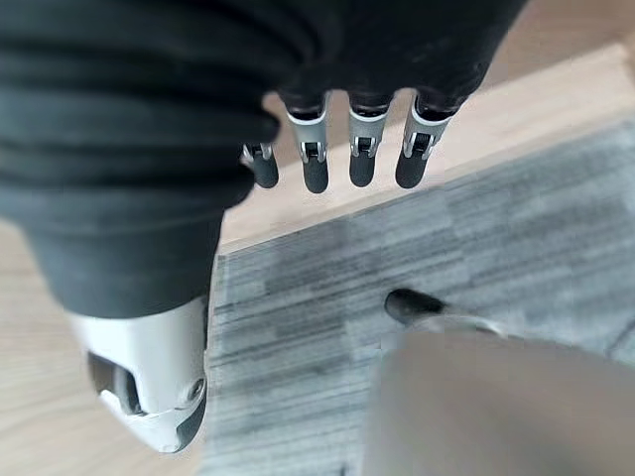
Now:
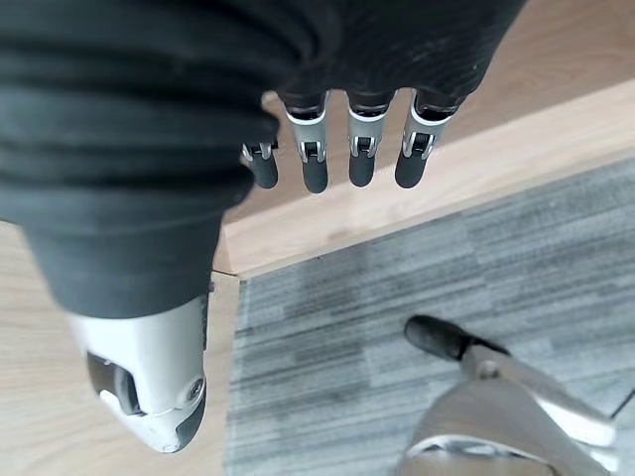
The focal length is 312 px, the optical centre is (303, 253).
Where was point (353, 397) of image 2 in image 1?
[335, 370]
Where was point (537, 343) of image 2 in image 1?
[512, 314]
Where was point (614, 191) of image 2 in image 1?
[585, 163]
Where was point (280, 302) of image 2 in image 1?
[260, 278]
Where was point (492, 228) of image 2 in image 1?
[470, 202]
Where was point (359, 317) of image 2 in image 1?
[340, 292]
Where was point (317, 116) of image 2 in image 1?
on the gripper
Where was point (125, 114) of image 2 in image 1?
on the gripper
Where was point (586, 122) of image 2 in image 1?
[563, 94]
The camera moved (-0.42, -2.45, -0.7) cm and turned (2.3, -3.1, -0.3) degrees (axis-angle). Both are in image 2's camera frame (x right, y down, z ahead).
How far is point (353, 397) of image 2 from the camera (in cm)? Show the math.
Match in image 1: (335, 370)
Lens distortion: small
Without the rotation = (335, 370) rotated by (-2.3, 3.1, 0.3) degrees = (352, 386)
Shift in y = 386 − 397 = -11 px
Pixels from centre = 386 − 253 = 133 px
Depth = (focal length × move down − pixels from centre × move ahead) / shift = (312 × (-2.45) − 133 × (-0.7)) / (-11) = (-764.4 − (-93.1)) / (-11) = -671.3 / (-11) = 61.0 cm
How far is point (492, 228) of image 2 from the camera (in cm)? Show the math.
Match in image 1: (470, 202)
Lens distortion: small
Without the rotation = (470, 202) rotated by (-2.3, 3.1, 0.3) degrees = (492, 214)
Shift in y = 214 − 228 = -14 px
Pixels from centre = 214 − 253 = -39 px
Depth = (focal length × move down − pixels from centre × move ahead) / shift = (312 × (-2.45) − (-39) × (-0.7)) / (-14) = (-764.4 − 27.3) / (-14) = -791.7 / (-14) = 56.6 cm
